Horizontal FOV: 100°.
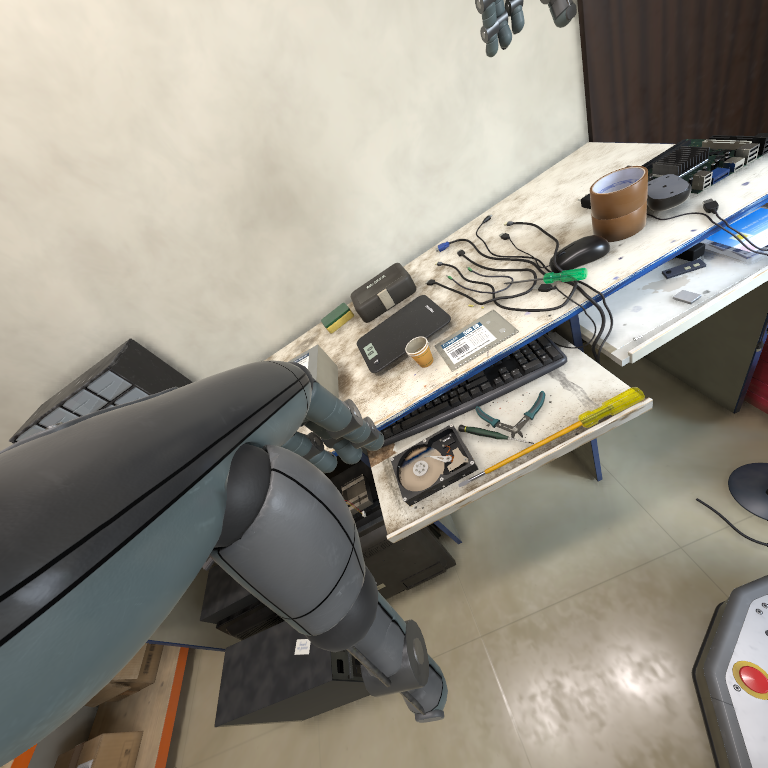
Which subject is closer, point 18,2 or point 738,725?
point 738,725

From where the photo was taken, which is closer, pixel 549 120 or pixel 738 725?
pixel 738 725

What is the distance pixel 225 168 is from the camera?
79.5 centimetres

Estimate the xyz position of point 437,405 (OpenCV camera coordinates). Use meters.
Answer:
(0.115, 0.046, 0.688)

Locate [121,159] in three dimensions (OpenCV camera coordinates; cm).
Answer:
(-61.2, -52.3, 74.3)

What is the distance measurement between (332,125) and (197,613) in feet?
5.511

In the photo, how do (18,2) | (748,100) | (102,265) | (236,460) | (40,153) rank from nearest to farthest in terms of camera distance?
1. (236,460)
2. (18,2)
3. (40,153)
4. (102,265)
5. (748,100)

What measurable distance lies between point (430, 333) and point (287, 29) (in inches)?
28.18

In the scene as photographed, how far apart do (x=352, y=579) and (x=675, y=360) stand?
1406mm

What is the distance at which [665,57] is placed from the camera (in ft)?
2.793

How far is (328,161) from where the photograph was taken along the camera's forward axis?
2.738 feet

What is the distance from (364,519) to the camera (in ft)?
3.354

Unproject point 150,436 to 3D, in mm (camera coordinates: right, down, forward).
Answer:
(-48, 11, 66)

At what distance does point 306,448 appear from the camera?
0.219 m

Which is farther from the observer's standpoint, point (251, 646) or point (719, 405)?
point (719, 405)

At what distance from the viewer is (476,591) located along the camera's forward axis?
102.3 cm

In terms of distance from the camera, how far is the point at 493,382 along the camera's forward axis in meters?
0.655

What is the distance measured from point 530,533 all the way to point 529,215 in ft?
3.163

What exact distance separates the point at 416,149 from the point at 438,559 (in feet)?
4.047

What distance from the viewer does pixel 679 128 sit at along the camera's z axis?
3.179 ft

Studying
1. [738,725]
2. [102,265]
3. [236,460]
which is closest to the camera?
[236,460]

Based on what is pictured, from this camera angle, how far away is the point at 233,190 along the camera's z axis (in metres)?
0.825

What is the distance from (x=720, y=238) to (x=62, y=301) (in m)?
1.541
